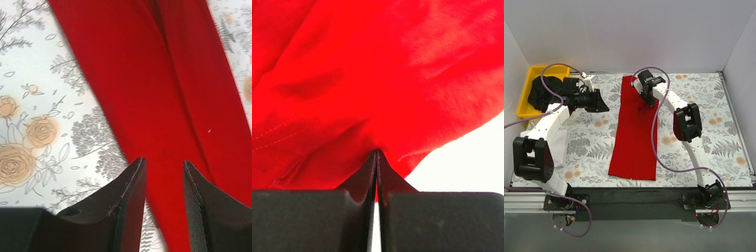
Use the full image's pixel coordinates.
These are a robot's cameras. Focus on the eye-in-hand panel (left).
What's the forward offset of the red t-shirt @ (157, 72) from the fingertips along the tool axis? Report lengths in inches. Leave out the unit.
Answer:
7.3
